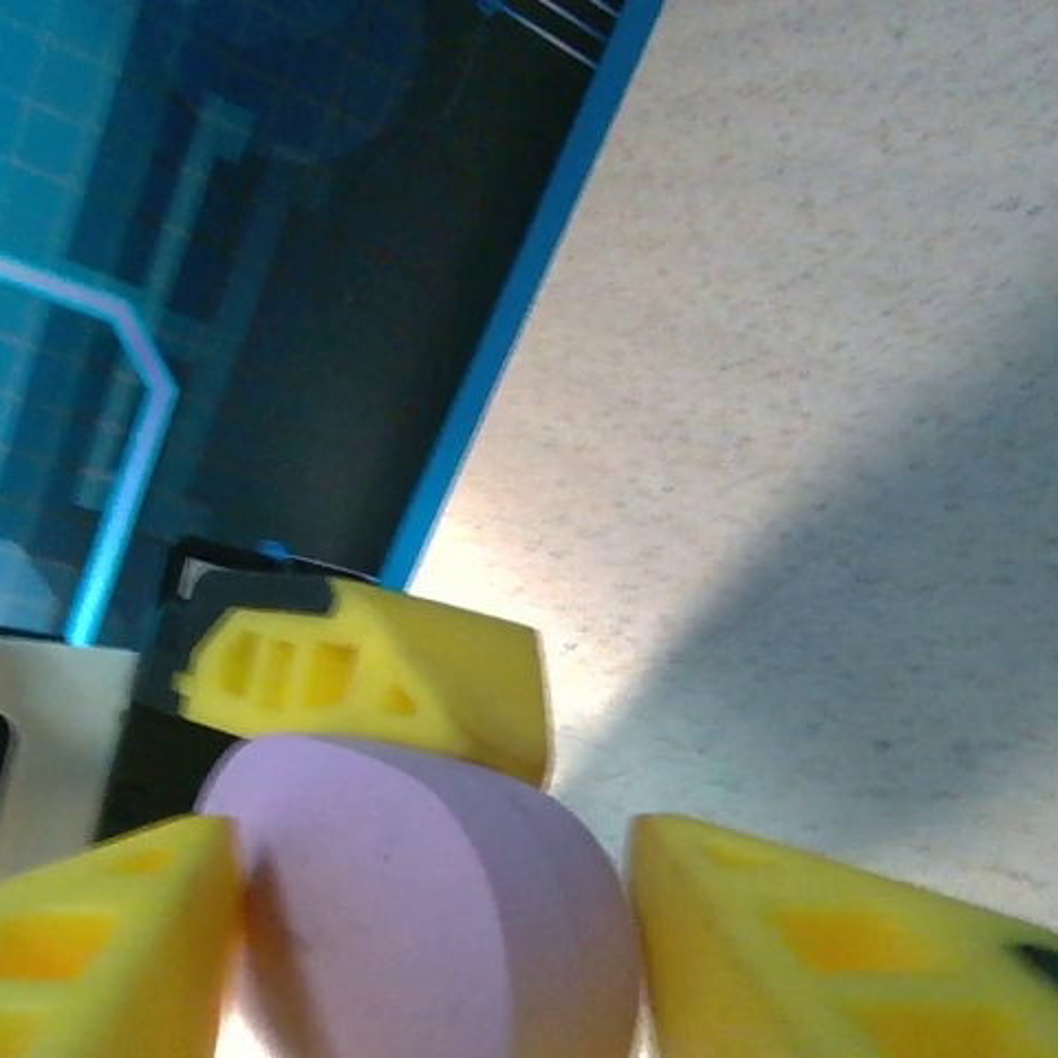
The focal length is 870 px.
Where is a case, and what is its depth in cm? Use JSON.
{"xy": [419, 904], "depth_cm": 8.0}
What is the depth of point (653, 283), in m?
0.49
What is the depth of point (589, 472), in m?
0.49
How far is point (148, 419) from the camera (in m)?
0.63
